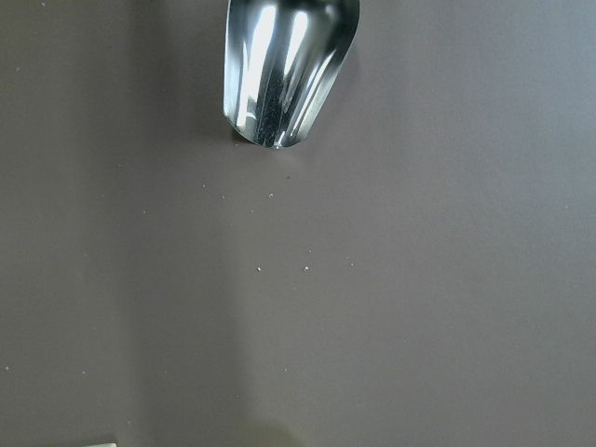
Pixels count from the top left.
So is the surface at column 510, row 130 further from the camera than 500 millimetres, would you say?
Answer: no
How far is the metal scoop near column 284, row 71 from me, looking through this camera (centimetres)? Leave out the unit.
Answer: 33.5
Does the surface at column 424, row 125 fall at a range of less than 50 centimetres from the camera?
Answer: yes
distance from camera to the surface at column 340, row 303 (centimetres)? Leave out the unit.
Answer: 36.1
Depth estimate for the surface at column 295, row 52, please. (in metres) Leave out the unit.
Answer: 0.332
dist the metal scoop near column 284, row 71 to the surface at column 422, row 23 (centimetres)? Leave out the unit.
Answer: 12.2
